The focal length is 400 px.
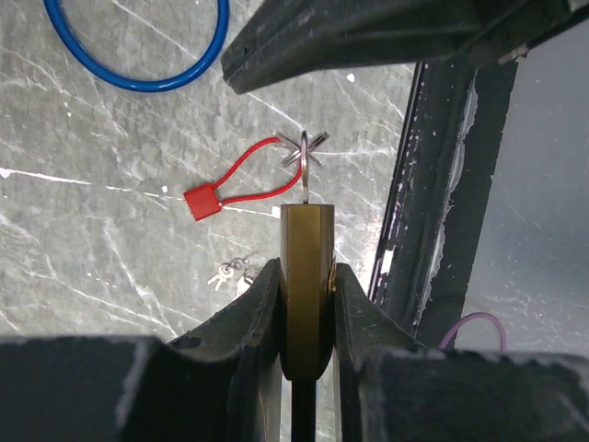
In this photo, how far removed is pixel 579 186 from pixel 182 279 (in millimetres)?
514

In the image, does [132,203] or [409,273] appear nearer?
[132,203]

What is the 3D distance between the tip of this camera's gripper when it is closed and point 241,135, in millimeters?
331

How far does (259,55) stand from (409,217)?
1.291 feet

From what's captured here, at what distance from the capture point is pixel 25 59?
0.430 meters

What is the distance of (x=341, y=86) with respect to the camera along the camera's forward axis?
0.453 m

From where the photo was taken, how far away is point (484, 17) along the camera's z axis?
0.362 feet

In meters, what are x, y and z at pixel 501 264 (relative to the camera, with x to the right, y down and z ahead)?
(0.268, 0.057, 0.493)

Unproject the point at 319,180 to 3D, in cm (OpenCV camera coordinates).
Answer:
(3.0, -4.7, 46.6)

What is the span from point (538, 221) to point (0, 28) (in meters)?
0.644

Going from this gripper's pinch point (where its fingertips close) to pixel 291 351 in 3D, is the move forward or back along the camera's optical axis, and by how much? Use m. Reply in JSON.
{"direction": "back", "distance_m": 0.048}

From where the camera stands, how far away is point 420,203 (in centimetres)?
47.6

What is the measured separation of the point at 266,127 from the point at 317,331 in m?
0.379

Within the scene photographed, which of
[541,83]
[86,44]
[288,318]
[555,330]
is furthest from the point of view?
[555,330]

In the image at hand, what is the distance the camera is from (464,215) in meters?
0.479

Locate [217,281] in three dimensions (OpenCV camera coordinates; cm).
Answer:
(-8.9, 7.1, 47.4)

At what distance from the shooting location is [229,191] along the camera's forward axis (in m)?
0.461

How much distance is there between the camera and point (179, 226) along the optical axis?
0.463 meters

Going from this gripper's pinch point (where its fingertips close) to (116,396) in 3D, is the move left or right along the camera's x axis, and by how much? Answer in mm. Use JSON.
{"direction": "left", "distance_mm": 22}

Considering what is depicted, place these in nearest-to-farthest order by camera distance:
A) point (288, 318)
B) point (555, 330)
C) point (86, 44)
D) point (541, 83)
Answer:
1. point (288, 318)
2. point (86, 44)
3. point (541, 83)
4. point (555, 330)

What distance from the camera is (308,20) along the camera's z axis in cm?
10.4

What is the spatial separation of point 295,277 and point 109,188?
40.9cm

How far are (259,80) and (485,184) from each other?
43.1cm

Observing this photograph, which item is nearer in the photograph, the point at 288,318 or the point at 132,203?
the point at 288,318

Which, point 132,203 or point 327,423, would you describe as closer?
point 132,203

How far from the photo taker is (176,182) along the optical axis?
456 millimetres

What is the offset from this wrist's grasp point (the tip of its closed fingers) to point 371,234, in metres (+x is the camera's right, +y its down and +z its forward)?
(0.086, -0.002, 0.330)
